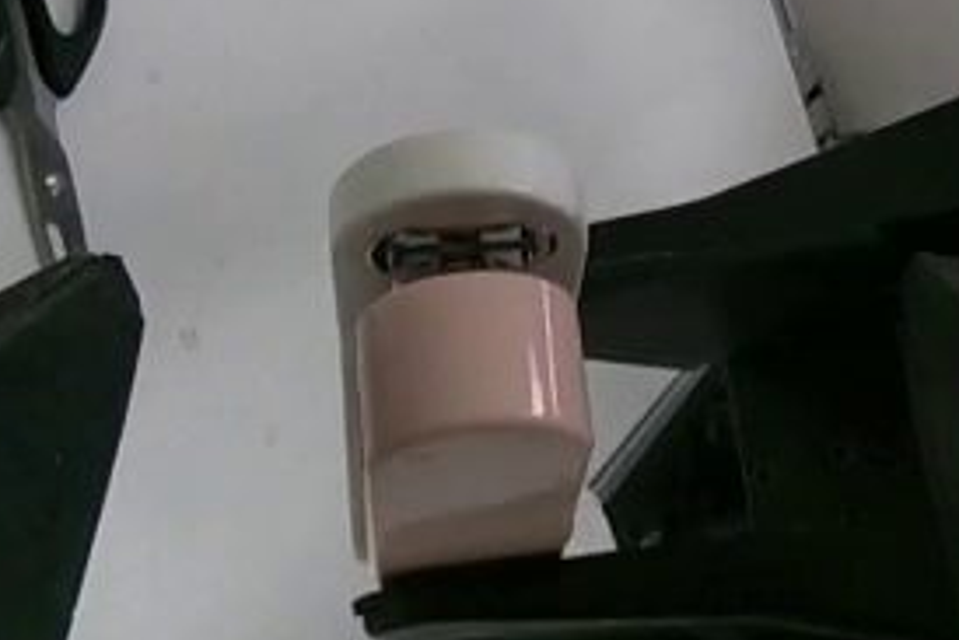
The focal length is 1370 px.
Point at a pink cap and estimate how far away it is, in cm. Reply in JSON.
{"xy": [470, 358], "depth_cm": 12.3}
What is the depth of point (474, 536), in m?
0.144
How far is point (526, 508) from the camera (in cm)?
13.8
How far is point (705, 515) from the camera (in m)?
0.646
